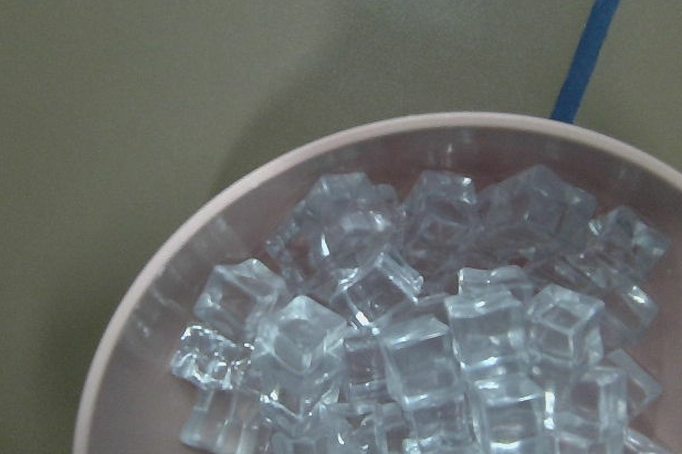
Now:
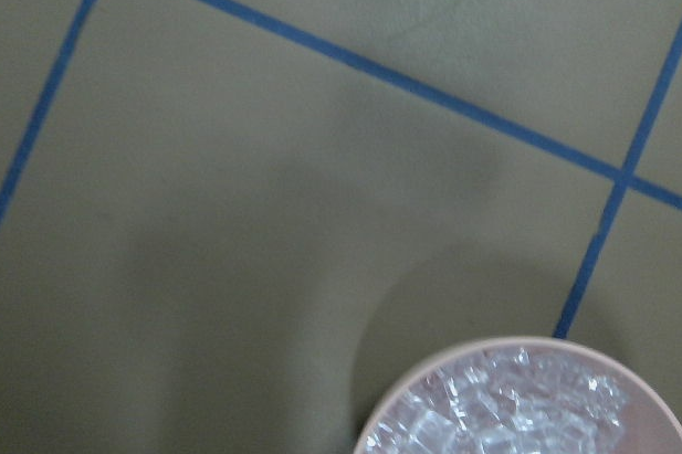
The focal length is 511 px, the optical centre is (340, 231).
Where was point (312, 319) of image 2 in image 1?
[122, 171]
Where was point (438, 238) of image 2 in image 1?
[325, 14]
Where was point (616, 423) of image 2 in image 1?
[642, 304]
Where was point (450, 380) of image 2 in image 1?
[324, 240]
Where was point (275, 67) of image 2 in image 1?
out of view
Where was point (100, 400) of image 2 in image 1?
out of view
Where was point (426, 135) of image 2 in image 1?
out of view
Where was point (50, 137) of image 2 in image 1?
out of view
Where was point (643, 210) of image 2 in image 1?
out of view
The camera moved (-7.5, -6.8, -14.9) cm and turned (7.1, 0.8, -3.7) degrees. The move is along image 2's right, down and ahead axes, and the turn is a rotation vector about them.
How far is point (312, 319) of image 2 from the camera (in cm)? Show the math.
Match in image 1: (122, 171)
Lens distortion: small
With the camera's turn undone = (122, 171) rotated by (-7.1, -0.8, 3.7) degrees = (118, 220)
Disparity in x = 118 − 312 = -194 px
Pixels from centre = 118 − 340 = -222 px
Depth = (focal length × move right − pixels from centre × move ahead) ÷ disparity = (511 × (-7.5) − (-222) × (-14.9)) ÷ (-194) = (-3832.5 − 3307.8) ÷ (-194) = -7140.3 ÷ (-194) = 36.8 cm
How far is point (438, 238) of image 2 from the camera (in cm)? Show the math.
Match in image 1: (325, 14)
Lens distortion: small
With the camera's turn undone = (325, 14) rotated by (-7.1, -0.8, 3.7) degrees = (330, 85)
Disparity in y = 85 − 238 = -153 px
Pixels from centre = 85 − 231 = -146 px
Depth = (focal length × move down − pixels from centre × move ahead) ÷ disparity = (511 × (-6.8) − (-146) × (-14.9)) ÷ (-153) = (-3474.8 − 2175.4) ÷ (-153) = -5650.2 ÷ (-153) = 36.9 cm
